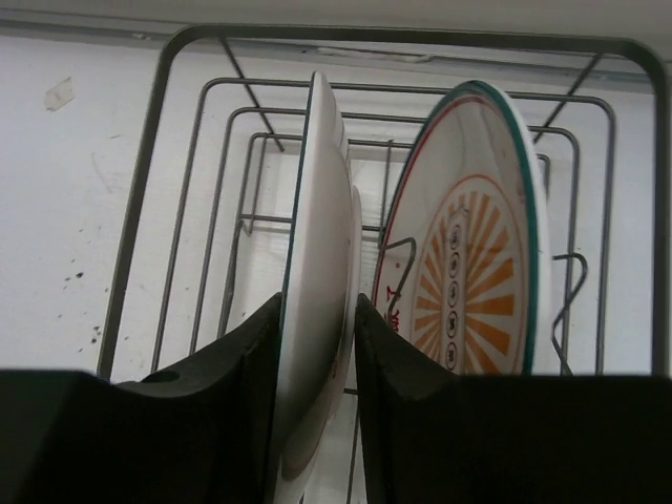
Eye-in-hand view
Give me the range from the camera to the spot at x=36, y=270. Use cm.
Answer:
around 32.7 cm
Using depth, how far is the spot at x=212, y=185 from the spot at x=406, y=118? Use cm.
Answer:
around 15.7 cm
At what distance from the camera does the spot at x=549, y=208 appear? Use cm.
Answer:
around 29.0 cm
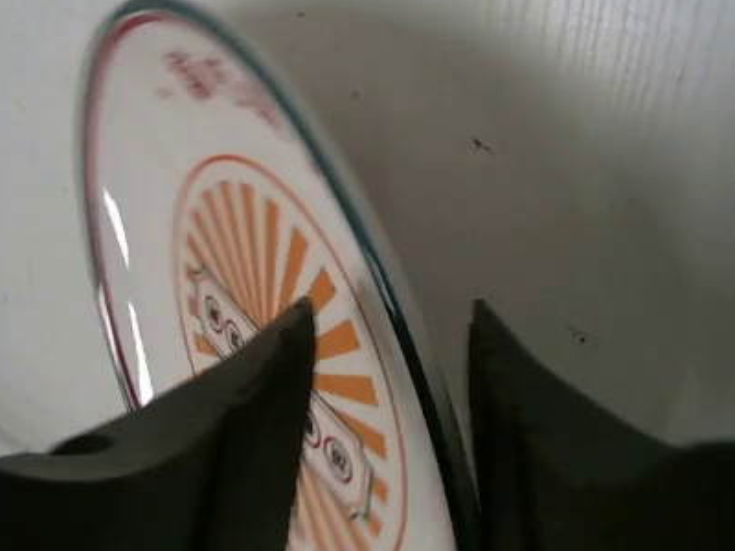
Give me the range from the camera to the spot at x=131, y=202. Use cm.
Answer:
around 22.5 cm
Using depth, how far is the spot at x=162, y=134 from the spot at x=131, y=202? Use cm.
Answer:
around 3.7 cm
At what distance from the camera does the spot at x=162, y=134 appear? Use cm.
Answer:
around 19.6 cm
